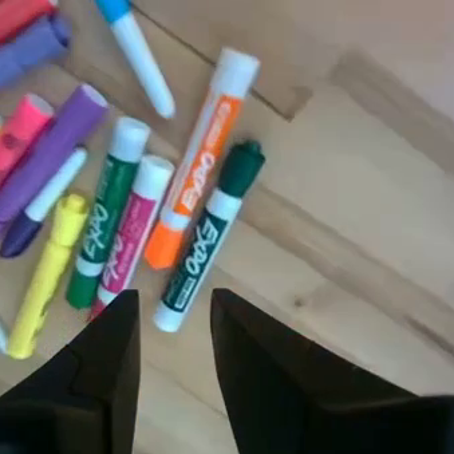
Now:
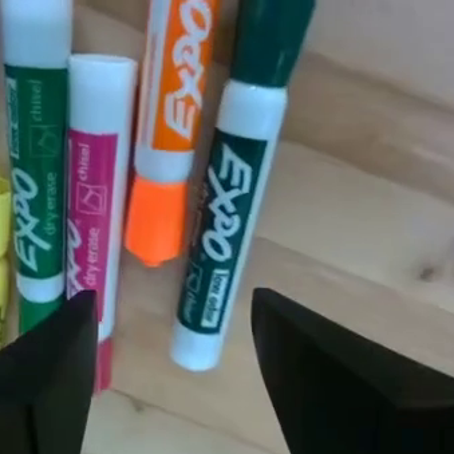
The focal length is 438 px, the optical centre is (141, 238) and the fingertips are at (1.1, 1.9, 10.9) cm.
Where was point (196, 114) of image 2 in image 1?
[197, 200]
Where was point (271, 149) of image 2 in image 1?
[229, 225]
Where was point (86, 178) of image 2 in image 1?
[135, 217]
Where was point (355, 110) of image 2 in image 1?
[274, 213]
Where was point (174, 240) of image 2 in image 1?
[171, 258]
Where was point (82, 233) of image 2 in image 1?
[124, 244]
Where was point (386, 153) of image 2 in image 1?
[287, 238]
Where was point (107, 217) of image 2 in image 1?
[139, 239]
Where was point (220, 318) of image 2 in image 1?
[185, 304]
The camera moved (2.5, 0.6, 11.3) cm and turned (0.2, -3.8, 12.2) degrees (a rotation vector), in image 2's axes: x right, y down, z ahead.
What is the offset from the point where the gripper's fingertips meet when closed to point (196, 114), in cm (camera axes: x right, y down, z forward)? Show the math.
Same point in image 1: (197, 200)
Lens distortion: small
Corrected for the turn = (197, 200) rotated by (-0.2, 3.8, -12.2) degrees = (217, 187)
Shift in y = 187 - 114 = 73 px
Pixels from centre = 187 - 238 = -51 px
Depth = (focal length × move down - pixels from centre × move ahead) / shift = (438 × 0.6 - (-51) × 11.3) / 73 = (262.8 - (-576.3)) / 73 = 839.1 / 73 = 11.5 cm
Right of the camera = (x - centre x) × depth / focal length = (196 - 141) × 11.5 / 438 = 1.4 cm
Down from the camera = (y - centre y) × depth / focal length = (114 - 238) × 11.5 / 438 = -3.3 cm
Offset = (right, down, depth) - fingertips = (1.4, -3.3, 11.5) - (1.1, 1.9, 10.9) = (0.3, -5.2, 0.6) cm
Between the fingers? no
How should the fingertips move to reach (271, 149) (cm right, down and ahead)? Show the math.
Same point in image 1: (229, 225)
Lens distortion: small
Corrected for the turn = (229, 225) rotated by (-0.2, 3.8, -12.2) degrees = (255, 205)
Shift in y = 205 - 149 = 56 px
Pixels from centre = 205 - 238 = -33 px
Depth = (focal length × move down - pixels from centre × move ahead) / shift = (438 × 0.6 - (-33) × 11.3) / 56 = (262.8 - (-372.9)) / 56 = 635.7 / 56 = 11.4 cm
Right of the camera = (x - centre x) × depth / focal length = (271 - 141) × 11.4 / 438 = 3.4 cm
Down from the camera = (y - centre y) × depth / focal length = (149 - 238) × 11.4 / 438 = -2.3 cm
Offset = (right, down, depth) - fingertips = (3.4, -2.3, 11.4) - (1.1, 1.9, 10.9) = (2.3, -4.2, 0.5) cm
Between the fingers? no
